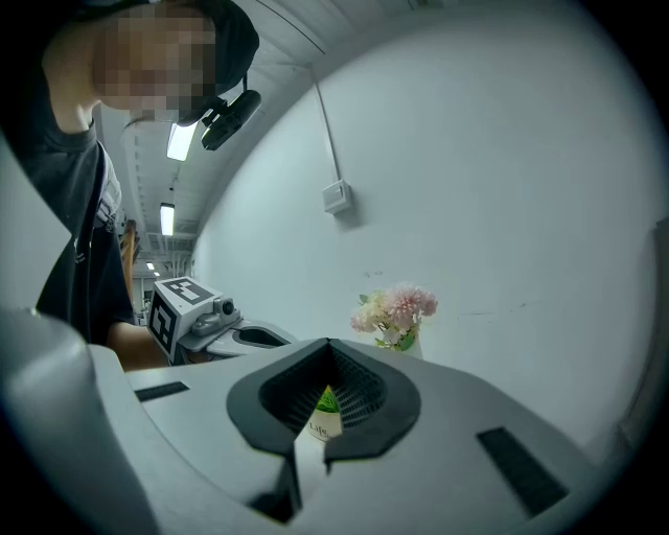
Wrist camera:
Input: Depth of the point at x=267, y=305 from the viewer? Use m. Round it.
Output: 0.80 m
Input: Kindly provide the distance between the point at x=375, y=254 and the point at x=478, y=319. Use m. Round it.
Output: 0.31 m
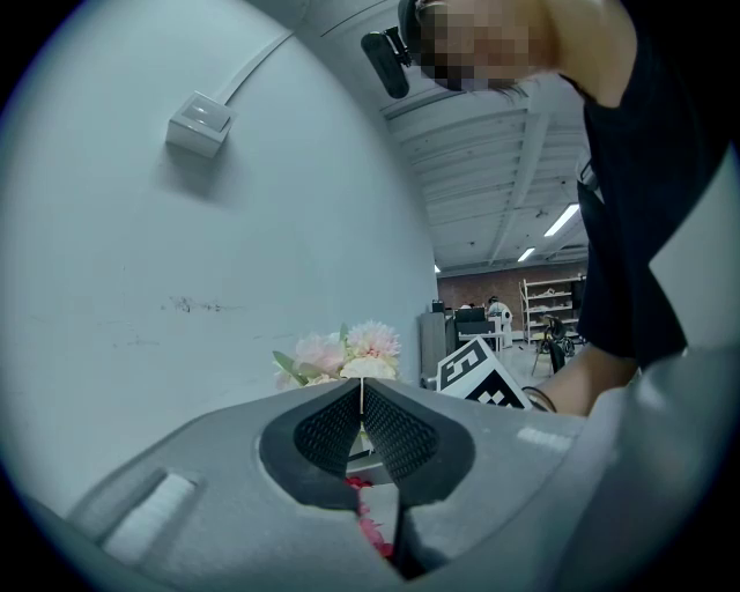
Input: Depth of the point at x=509, y=212 from the viewer? Use m. Round it.
Output: 2.15 m
Input: Kindly provide the distance between the point at x=482, y=231 and the point at x=393, y=190. Use m. Round it.
Output: 3.10 m
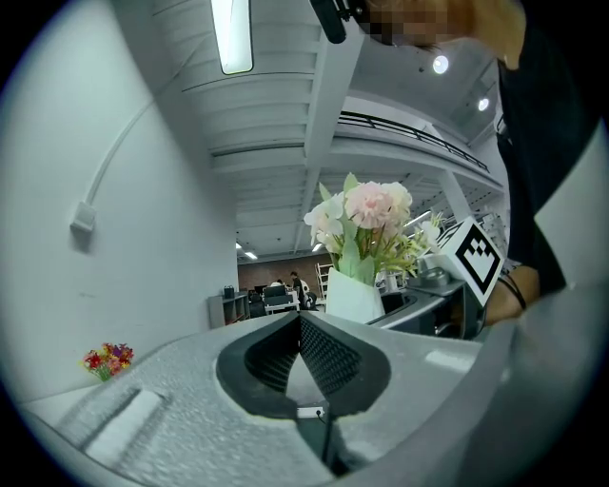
Input: Depth of the point at x=249, y=281 from the viewer? Use m. Round it.
Output: 4.26 m
Input: Kindly provide the distance between the point at x=229, y=130 and the point at x=300, y=262. Use m. Round it.
Output: 4.01 m
